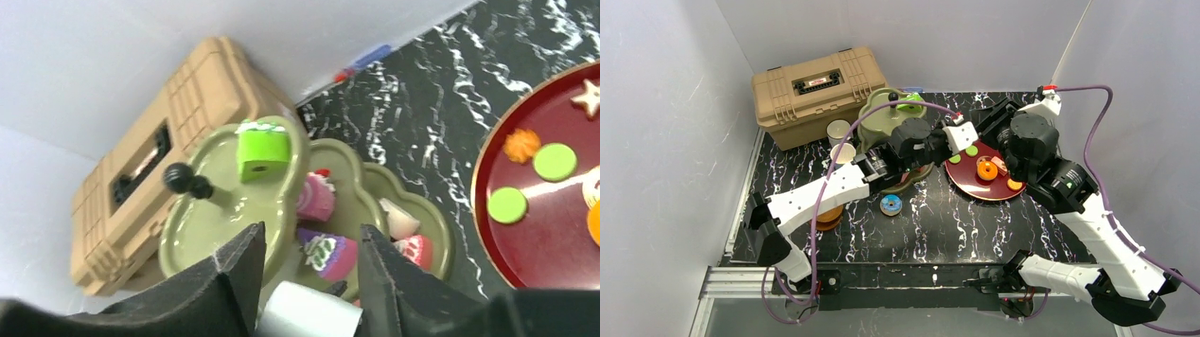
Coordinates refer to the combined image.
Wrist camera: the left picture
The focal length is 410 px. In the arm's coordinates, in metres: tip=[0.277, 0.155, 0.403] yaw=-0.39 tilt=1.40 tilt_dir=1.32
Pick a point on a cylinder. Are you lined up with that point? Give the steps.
Cylinder: pixel (307, 328)
Spot straight below the gripper: (553, 332)
Error right in the picture ≈ 0.014 m (measured parallel to the ground, though from here the point appears left of the landing spot)
Error up in the picture ≈ -0.036 m
Picture right, in the arm's axes = (cos(yaw), sin(yaw)) = (cos(-0.39), sin(-0.39)) = (0.925, -0.380)
Picture up, in the arm's axes = (-sin(yaw), cos(yaw)) = (0.380, 0.925)
Move = error right * picture right + error up * picture up = 0.014 * (0.925, -0.380) + (-0.036) * (0.380, 0.925) = (-0.001, -0.039) m
New position = tip + move = (0.277, 0.155) + (-0.001, -0.039) = (0.276, 0.116) m
Distance to move = sqrt((-0.001)^2 + (-0.039)^2) = 0.039 m
Lined up (within 0.02 m)? 0.039 >= 0.02, so no
